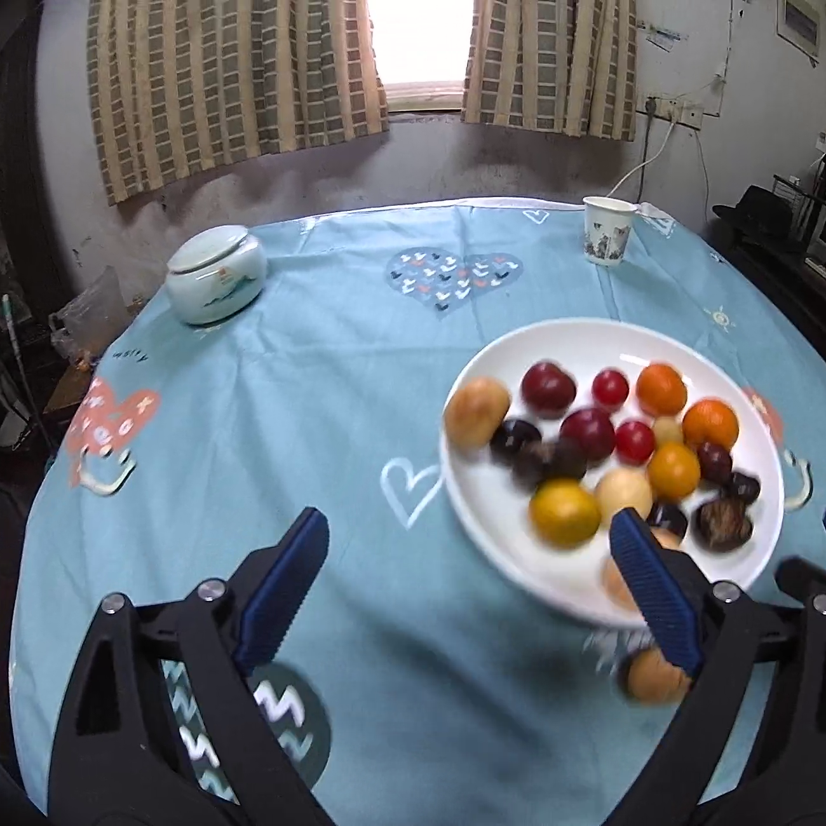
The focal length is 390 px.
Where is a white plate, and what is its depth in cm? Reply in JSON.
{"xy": [490, 506], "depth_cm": 23.2}
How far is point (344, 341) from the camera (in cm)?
35.6
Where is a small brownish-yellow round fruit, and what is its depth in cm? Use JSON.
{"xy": [473, 414], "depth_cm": 21.6}
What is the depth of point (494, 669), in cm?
17.5
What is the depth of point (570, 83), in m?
0.65
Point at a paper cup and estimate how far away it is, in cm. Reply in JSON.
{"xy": [607, 216], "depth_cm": 42.5}
